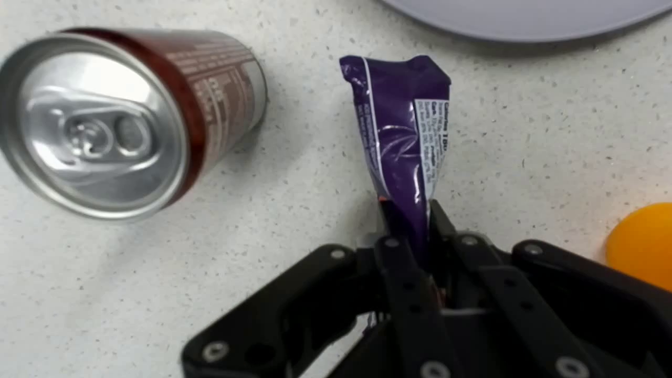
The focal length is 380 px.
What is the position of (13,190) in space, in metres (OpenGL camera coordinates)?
(-0.194, -0.003, -0.228)

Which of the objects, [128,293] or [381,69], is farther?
[128,293]

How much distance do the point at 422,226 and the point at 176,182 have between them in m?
0.087

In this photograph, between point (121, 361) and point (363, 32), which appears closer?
point (363, 32)

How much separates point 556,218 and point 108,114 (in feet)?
0.743

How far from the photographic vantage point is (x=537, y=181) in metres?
0.215

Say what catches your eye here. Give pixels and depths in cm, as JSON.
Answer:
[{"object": "purple wrapped bar", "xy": [402, 131], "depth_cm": 14.2}]

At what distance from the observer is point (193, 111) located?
0.109 metres

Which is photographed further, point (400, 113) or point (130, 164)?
point (400, 113)

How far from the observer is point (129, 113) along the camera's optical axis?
0.103m

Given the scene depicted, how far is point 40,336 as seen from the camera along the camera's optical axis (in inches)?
10.60

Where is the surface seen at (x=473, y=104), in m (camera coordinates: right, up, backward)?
(0.070, 0.042, -0.201)

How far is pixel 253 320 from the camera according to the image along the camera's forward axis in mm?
91

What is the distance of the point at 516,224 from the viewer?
0.225 metres

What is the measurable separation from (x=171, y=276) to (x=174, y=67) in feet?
0.584

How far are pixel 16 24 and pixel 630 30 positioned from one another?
1.001 ft

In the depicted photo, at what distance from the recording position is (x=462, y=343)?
0.085 m

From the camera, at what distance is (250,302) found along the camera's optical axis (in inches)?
3.84
